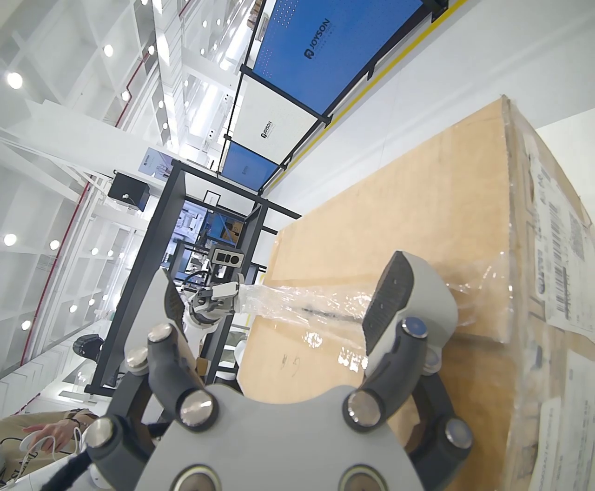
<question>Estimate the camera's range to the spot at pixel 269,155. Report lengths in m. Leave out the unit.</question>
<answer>2.96</answer>
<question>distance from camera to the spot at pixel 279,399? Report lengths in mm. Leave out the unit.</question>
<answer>210</answer>
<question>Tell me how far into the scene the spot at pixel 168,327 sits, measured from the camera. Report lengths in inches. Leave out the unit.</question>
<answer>3</answer>
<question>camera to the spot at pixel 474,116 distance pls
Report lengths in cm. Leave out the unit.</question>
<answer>12</answer>
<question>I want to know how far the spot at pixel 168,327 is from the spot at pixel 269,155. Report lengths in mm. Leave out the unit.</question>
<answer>3132</answer>
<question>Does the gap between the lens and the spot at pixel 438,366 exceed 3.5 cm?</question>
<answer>yes</answer>
